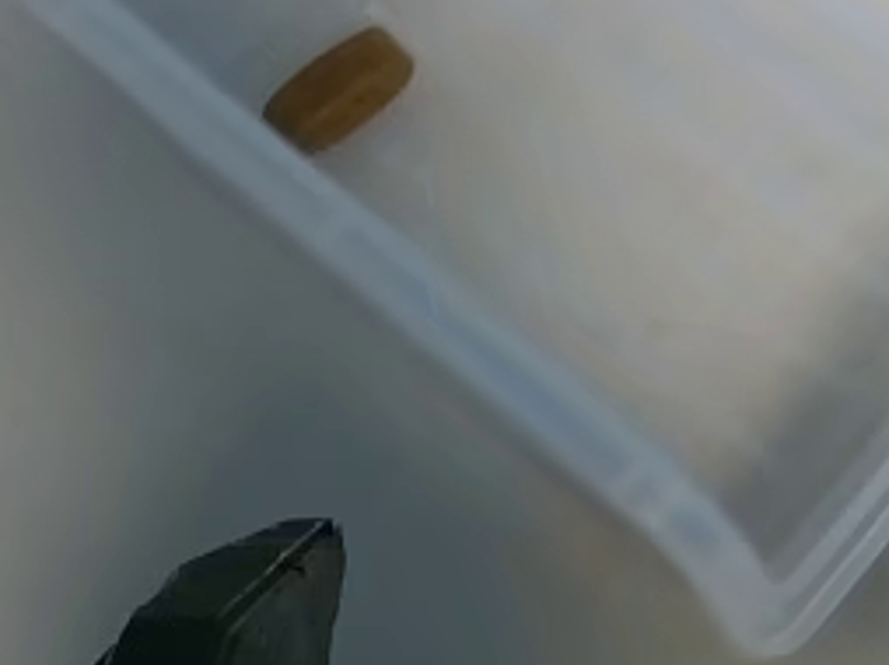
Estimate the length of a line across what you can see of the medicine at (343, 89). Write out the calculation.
True size ≈ 1.7 cm
Endpoints: (284, 137), (396, 47)
Size in the image = √((396 − 284)² + (137 − 47)²) = 144 px
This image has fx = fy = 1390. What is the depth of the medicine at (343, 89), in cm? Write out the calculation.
Distance = focal length × true size / size in the image = 1390 × 1.7 / 144 = 16.4 cm
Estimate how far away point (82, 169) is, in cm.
16.9
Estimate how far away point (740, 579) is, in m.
0.15
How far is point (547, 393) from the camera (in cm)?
16.0
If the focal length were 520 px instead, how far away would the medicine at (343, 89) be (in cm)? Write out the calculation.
Distance = focal length × true size / size in the image = 520 × 1.7 / 144 = 6.1 cm
